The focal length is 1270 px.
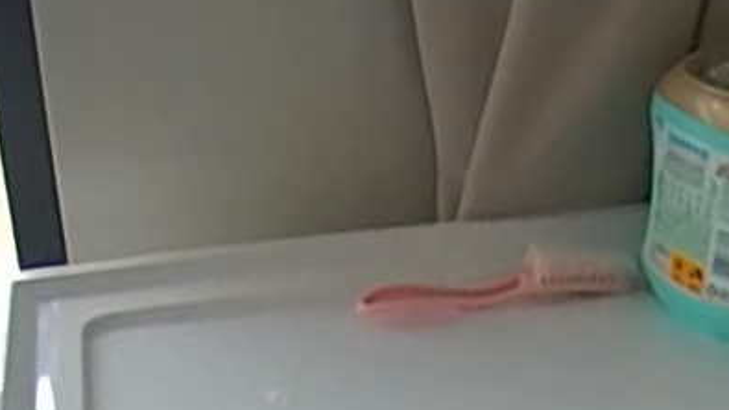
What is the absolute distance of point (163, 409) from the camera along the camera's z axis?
892 mm

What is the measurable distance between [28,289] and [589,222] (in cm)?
39.3

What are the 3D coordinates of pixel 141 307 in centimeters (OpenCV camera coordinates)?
(-15.3, 7.0, 87.4)

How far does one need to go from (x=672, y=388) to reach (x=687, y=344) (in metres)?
0.041

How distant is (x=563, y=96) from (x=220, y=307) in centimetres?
28.4

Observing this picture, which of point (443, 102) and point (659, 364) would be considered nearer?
point (659, 364)

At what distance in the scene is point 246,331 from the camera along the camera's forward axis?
88.6 centimetres

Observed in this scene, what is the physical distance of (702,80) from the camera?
0.809 m

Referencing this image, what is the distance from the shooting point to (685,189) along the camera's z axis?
2.665 ft

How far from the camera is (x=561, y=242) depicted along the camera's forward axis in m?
0.901

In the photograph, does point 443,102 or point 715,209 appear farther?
point 443,102

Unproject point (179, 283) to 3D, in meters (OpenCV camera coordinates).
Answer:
(-0.127, 0.054, 0.883)

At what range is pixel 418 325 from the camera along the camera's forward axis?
2.922ft

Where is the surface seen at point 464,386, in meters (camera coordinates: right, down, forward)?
(0.071, 0.130, 0.905)

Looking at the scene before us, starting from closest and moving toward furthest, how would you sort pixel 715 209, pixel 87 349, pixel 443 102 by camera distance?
1. pixel 715 209
2. pixel 87 349
3. pixel 443 102

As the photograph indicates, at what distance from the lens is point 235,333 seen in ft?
2.907

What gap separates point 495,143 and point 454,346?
0.496ft

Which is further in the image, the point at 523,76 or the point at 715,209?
the point at 523,76

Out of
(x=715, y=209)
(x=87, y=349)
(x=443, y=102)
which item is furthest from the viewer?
(x=443, y=102)

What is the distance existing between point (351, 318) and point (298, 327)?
1.54 inches

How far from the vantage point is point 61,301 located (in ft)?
2.833

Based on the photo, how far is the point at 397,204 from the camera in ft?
4.296

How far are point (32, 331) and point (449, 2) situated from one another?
0.401 metres
